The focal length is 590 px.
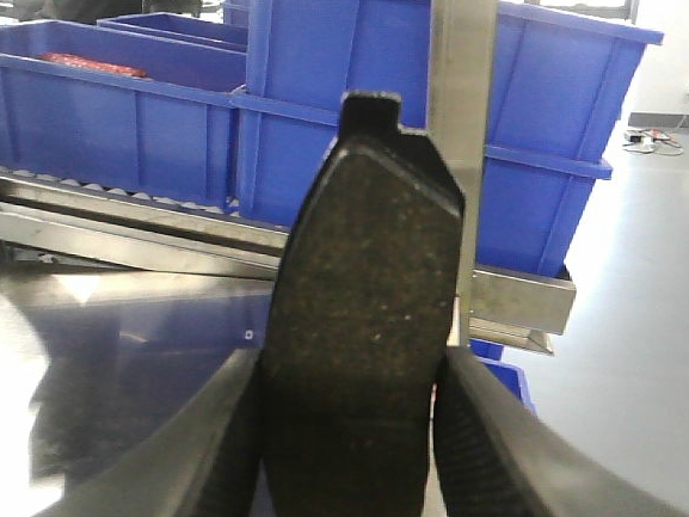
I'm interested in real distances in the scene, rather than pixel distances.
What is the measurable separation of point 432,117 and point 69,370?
0.446 m

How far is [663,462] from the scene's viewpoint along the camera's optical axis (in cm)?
159.6

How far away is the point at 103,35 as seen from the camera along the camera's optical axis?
1026 millimetres

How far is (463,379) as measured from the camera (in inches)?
4.07

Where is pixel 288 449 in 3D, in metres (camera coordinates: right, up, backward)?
(-0.011, -0.037, -0.116)

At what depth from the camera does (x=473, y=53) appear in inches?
23.29

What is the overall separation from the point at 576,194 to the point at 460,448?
27.81 inches

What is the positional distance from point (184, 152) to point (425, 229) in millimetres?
781

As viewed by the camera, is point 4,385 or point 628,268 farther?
point 628,268

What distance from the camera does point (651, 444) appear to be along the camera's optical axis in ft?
5.405

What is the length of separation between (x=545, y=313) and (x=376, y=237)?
70.6 centimetres

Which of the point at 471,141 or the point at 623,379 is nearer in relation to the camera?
the point at 471,141

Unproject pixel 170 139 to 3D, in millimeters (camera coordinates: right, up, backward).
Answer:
(-245, 168, -830)

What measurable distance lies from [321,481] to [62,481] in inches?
16.23

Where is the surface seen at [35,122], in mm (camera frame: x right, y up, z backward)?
(-444, 196, -851)

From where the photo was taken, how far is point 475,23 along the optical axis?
57.9 centimetres

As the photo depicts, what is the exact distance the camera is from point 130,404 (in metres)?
0.534

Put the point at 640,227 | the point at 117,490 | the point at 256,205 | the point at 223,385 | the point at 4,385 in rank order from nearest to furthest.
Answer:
the point at 117,490 < the point at 223,385 < the point at 4,385 < the point at 256,205 < the point at 640,227

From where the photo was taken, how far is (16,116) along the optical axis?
2.792 feet

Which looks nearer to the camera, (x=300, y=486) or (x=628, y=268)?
(x=300, y=486)

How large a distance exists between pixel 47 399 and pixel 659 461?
5.222 feet

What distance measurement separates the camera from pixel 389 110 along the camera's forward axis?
0.107m

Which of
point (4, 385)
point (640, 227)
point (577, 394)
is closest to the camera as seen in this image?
point (4, 385)
